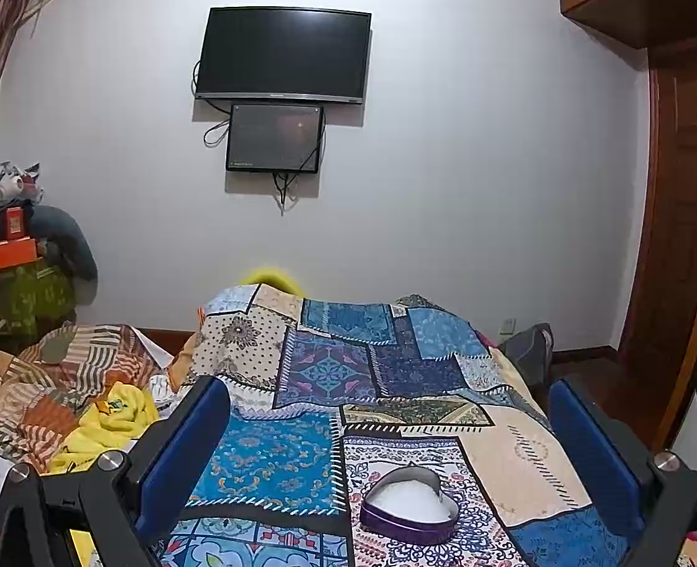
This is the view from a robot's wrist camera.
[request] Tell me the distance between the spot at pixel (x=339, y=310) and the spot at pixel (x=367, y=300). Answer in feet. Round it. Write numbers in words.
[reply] two feet
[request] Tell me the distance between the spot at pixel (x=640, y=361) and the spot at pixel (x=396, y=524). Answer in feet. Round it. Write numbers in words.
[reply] seven feet
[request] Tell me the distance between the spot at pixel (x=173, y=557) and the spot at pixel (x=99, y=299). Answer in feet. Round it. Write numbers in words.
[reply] six feet
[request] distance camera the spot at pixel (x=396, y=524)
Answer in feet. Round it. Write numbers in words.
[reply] one foot
